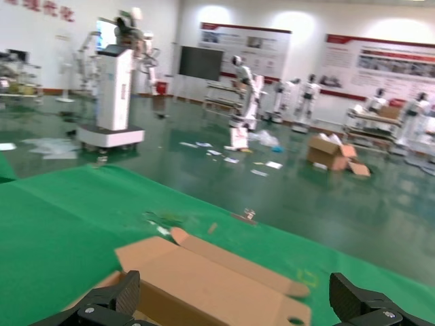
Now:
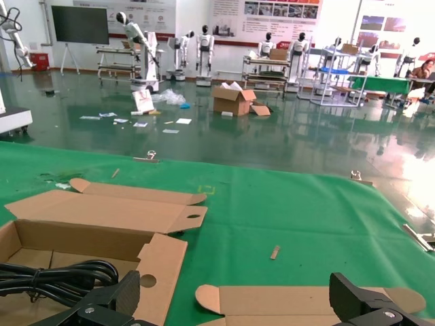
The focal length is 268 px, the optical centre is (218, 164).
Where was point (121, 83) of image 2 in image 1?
[221, 116]
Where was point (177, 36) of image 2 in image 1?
[283, 81]
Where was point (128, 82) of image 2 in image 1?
[228, 117]
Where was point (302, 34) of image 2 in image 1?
[422, 94]
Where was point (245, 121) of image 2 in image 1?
[338, 177]
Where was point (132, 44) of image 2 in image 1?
[239, 84]
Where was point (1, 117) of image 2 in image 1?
[122, 132]
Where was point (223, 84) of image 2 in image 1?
[322, 135]
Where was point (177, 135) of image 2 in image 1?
[264, 178]
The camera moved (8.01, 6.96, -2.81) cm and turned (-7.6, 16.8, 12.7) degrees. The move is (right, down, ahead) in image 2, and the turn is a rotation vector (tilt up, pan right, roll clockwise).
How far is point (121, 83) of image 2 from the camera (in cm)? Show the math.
In image 1: (221, 116)
Lens distortion: small
With the camera's turn undone = (221, 116) rotated by (7.6, -16.8, -12.7) degrees = (124, 85)
Shift in x = 124 - 121 = 3 px, too small to triangulate
Estimated depth ≈ 563.9 cm
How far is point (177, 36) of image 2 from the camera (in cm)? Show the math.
In image 1: (283, 81)
Lens distortion: small
With the camera's turn undone = (283, 81) rotated by (7.6, -16.8, -12.7) degrees = (181, 38)
Shift in x = 181 - 177 = 4 px, too small to triangulate
Estimated depth ≈ 575.1 cm
